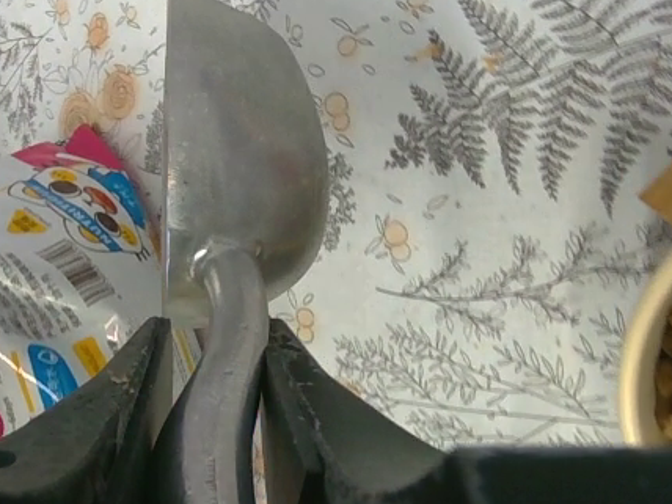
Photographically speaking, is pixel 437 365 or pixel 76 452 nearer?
pixel 76 452

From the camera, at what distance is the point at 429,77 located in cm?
26.8

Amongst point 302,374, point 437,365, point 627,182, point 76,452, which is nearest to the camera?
point 76,452

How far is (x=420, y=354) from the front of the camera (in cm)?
28.6

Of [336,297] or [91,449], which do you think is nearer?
[91,449]

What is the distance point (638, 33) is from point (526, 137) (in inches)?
1.79

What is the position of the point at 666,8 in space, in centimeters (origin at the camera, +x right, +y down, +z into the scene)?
(9.9, -7.5, 22.6)

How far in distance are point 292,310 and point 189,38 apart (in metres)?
0.182

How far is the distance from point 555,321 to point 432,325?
0.046 metres

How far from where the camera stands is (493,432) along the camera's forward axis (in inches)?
10.77

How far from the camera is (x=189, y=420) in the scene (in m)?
0.102

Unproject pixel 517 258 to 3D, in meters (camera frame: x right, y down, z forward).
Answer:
(0.064, 0.002, 0.260)

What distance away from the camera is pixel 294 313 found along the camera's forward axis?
1.041 feet

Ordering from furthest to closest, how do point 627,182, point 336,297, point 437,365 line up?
1. point 336,297
2. point 437,365
3. point 627,182

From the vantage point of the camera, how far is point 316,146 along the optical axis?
15.9cm

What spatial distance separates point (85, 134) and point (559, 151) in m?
0.245

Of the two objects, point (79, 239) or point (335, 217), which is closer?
point (79, 239)

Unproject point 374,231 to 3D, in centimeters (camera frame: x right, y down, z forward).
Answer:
(1.5, -0.8, 29.0)

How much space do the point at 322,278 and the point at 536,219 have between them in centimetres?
9.5

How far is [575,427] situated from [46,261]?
0.204 m

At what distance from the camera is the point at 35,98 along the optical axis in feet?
1.332

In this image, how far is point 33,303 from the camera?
24.1cm

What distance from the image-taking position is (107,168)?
342 millimetres
